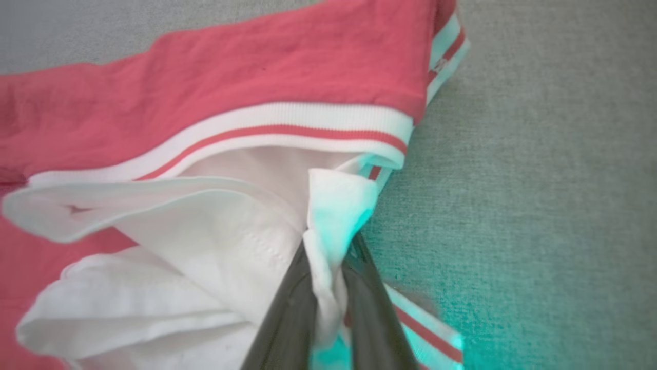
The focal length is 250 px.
Pixel column 499, row 18 farther than pixel column 333, row 252 by?
A. 91 millimetres
B. 45 millimetres
C. 185 millimetres
-> B
How far is pixel column 568, row 127 from pixel column 601, row 292?
A. 65 millimetres
B. 95 millimetres
-> A
What's the distance from my viewpoint to pixel column 505, row 276?
A. 148 millimetres
B. 90 millimetres
-> B
how far away is pixel column 601, row 292 from the camera in this shot
A. 177 millimetres
B. 84 millimetres
-> B
Along the viewing direction, how far away is pixel column 412, row 252?
A. 95 millimetres
B. 25 millimetres
C. 49 millimetres
D. 13 millimetres
-> A
Camera distance of pixel column 568, row 127?
A. 101 millimetres
B. 53 millimetres
-> A
